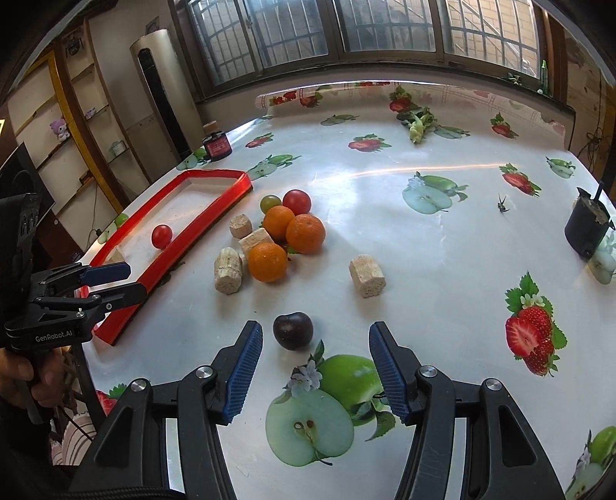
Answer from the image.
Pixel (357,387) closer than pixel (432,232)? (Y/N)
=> Y
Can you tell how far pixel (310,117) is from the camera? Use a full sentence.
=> From the look of it, pixel (310,117) is 55.9 cm from the camera.
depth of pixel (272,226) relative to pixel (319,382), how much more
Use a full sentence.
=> Along the optical axis, pixel (272,226) is offset behind pixel (319,382) by 8.1 cm.
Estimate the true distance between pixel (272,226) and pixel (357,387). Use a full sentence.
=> The distance from pixel (272,226) to pixel (357,387) is 16.5 cm.
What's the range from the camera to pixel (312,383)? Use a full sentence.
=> The camera sees pixel (312,383) at a depth of 14.9 cm.
